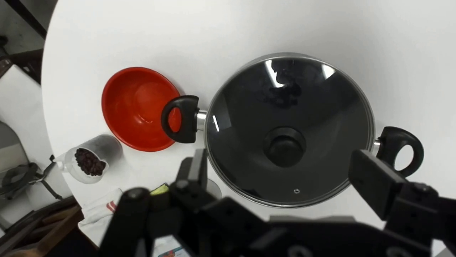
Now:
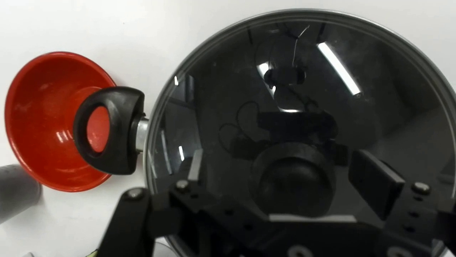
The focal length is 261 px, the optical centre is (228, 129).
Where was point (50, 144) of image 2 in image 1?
[131, 123]
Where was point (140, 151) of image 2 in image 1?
[199, 130]
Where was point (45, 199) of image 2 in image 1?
[125, 155]
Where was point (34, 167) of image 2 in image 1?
[124, 138]
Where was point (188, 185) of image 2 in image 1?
on the gripper
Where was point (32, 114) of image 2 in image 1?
[117, 104]
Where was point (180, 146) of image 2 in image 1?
[222, 127]
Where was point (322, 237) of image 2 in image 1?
on the gripper
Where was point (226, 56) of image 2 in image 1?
[248, 79]
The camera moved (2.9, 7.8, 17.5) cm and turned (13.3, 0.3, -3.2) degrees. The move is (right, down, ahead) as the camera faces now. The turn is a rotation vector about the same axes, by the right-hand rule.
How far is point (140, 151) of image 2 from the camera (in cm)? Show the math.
Same point in image 1: (199, 130)
Lens distortion: small
With the camera's turn undone = (199, 130) rotated by (-13.3, -0.3, 3.2) degrees = (195, 190)
Parallax in x = 195 - 140 = 55 px
Pixels from centre = 195 - 228 = -33 px
Depth = (focal length × move right - pixels from centre × move ahead) / parallax = (261 × 2.9 - (-33) × 17.5) / 55 = (756.9 - (-577.5)) / 55 = 1334.4 / 55 = 24.3 cm
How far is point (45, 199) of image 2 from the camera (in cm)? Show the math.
Same point in image 1: (125, 155)
Lens distortion: small
With the camera's turn undone = (125, 155) rotated by (-13.3, -0.3, 3.2) degrees = (115, 213)
Parallax in x = 115 - 45 = 70 px
Pixels from centre = 115 - 228 = -113 px
Depth = (focal length × move right - pixels from centre × move ahead) / parallax = (261 × 2.9 - (-113) × 17.5) / 70 = (756.9 - (-1977.5)) / 70 = 2734.4 / 70 = 39.1 cm
